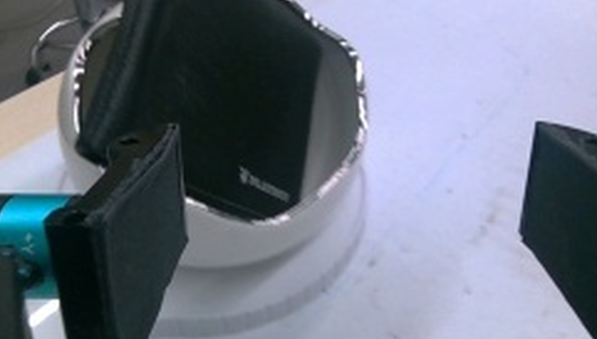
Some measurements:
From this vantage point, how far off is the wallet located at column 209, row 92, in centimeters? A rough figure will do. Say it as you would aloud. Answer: Twenty-one centimetres
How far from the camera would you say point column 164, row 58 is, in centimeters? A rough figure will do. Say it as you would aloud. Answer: Nineteen centimetres
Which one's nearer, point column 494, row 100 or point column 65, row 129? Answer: Point column 65, row 129
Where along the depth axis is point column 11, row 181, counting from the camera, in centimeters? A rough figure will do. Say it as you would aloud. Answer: Thirty-one centimetres
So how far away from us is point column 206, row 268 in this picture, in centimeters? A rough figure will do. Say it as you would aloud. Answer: Twenty-four centimetres
